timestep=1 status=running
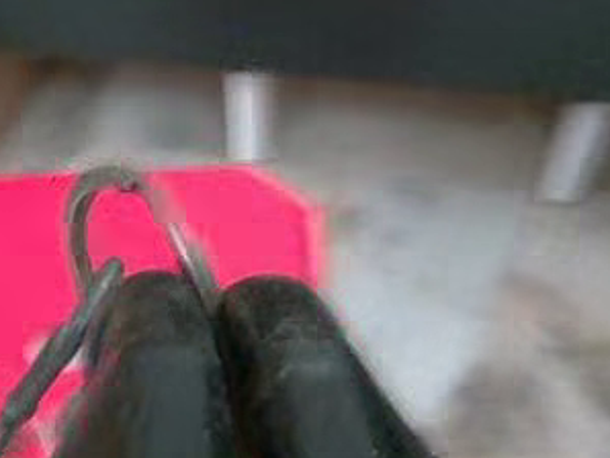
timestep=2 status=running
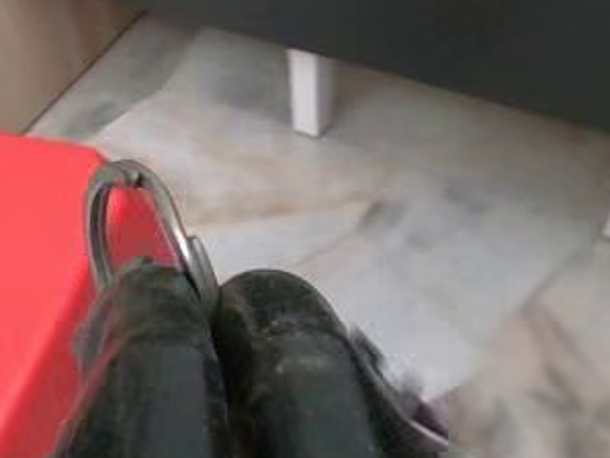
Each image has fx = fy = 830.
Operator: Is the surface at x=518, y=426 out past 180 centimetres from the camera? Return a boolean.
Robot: false
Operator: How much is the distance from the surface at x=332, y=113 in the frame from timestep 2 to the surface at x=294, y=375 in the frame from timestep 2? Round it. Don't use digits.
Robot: one hundred ten centimetres
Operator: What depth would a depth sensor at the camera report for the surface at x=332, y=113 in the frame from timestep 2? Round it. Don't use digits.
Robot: one hundred fifteen centimetres
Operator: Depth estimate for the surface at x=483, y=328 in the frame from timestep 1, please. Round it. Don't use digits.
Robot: ninety-six centimetres
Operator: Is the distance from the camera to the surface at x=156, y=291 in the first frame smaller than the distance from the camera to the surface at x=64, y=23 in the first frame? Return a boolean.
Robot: true
